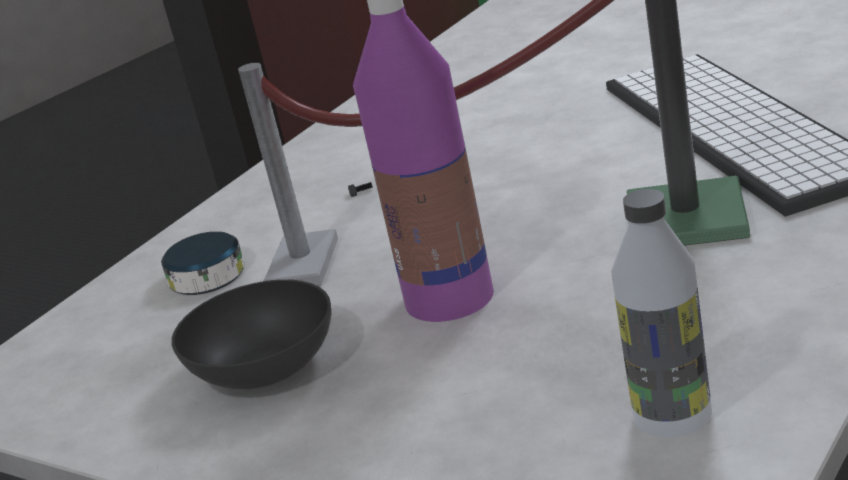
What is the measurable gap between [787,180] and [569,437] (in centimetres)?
43.3

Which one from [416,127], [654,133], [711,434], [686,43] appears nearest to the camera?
[711,434]

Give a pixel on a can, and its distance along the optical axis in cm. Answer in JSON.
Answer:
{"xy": [203, 263], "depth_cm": 137.1}

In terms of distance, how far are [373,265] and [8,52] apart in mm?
3529

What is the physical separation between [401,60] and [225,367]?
308 mm

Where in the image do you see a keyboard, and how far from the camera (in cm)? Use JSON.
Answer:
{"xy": [751, 136], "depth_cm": 142.4}

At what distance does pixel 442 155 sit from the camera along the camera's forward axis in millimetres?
1167

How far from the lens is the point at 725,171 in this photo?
138.7 centimetres

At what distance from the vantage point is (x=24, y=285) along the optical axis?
10.914 feet

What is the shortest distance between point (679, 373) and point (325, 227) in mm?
583

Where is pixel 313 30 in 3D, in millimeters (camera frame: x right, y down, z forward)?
(-194, -369, 2306)

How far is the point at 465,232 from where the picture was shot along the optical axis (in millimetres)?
1207

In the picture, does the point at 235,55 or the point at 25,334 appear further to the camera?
the point at 235,55

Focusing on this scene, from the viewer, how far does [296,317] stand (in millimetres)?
1261

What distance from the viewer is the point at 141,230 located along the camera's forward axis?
3489 mm

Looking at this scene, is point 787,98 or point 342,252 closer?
point 342,252

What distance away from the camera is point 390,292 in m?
1.308

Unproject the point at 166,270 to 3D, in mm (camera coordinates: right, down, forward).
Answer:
(-272, 32, 1386)

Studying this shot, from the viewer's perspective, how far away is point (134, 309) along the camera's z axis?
1385 mm
